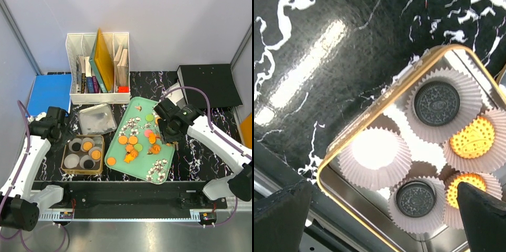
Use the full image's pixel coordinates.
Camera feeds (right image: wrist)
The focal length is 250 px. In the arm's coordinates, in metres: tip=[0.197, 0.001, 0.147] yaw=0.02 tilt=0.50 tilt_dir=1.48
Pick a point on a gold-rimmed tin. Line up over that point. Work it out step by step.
Gold-rimmed tin: at (335, 194)
Where the gripper would land: (379, 125)
Error right in the image ≈ -0.045 m
Error up in the image ≈ -0.059 m
Image right, in the arm's axes = (cos(yaw), sin(yaw)) = (cos(0.02), sin(0.02)) = (1.000, 0.020)
Image up, in the arm's axes = (-sin(yaw), cos(yaw)) = (-0.020, 1.000)
Move = error right × image right + error up × image up = -0.045 × (1.000, 0.020) + (-0.059) × (-0.020, 1.000) = (-0.044, -0.060) m
Goal = tip + move = (0.197, 0.001) + (-0.044, -0.060) = (0.153, -0.059) m
Distance to move = √((-0.044)² + (-0.060)²) = 0.074 m
Lined up already (within 0.02 m)? 0.074 ≥ 0.02, so no
